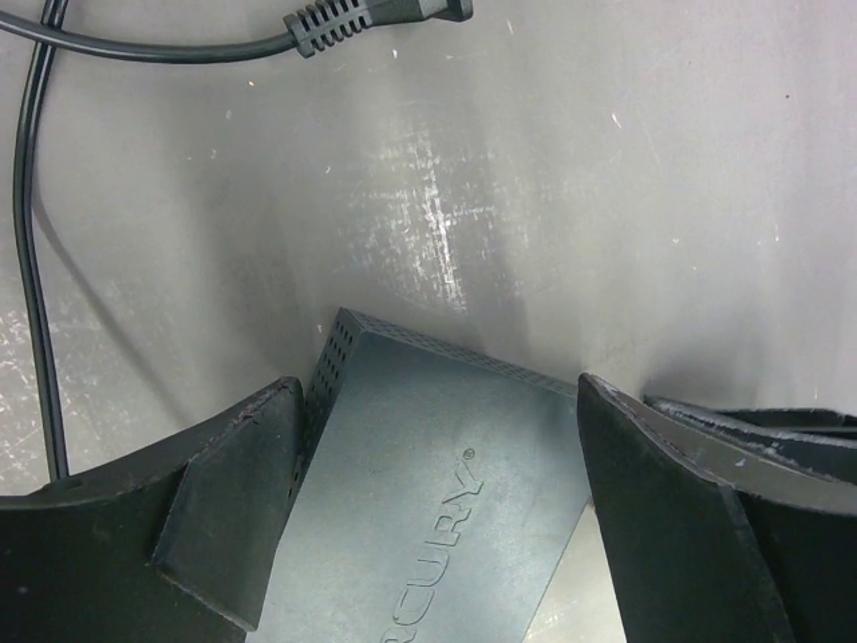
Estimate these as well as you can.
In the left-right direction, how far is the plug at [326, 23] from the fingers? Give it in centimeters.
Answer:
Maybe 2.7 centimeters left.
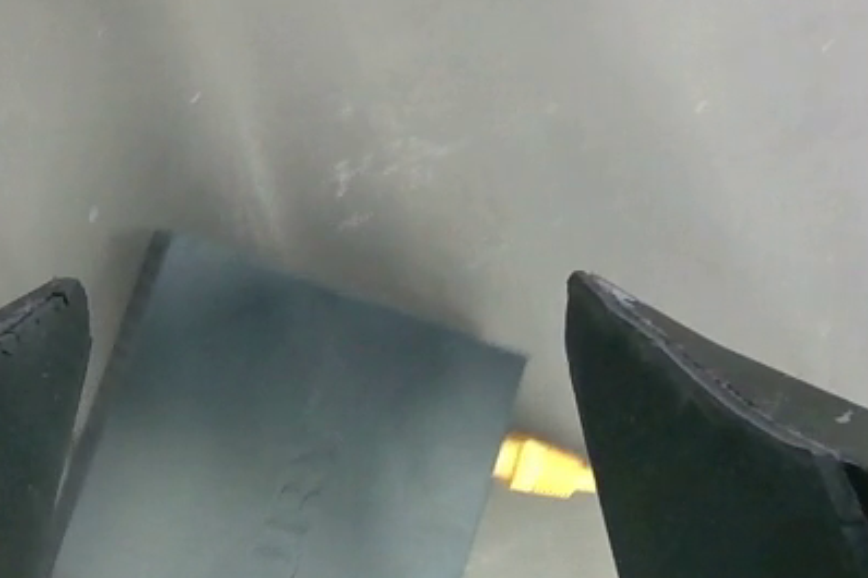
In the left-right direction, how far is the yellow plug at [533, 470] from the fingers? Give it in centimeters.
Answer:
Maybe 5.8 centimeters right.
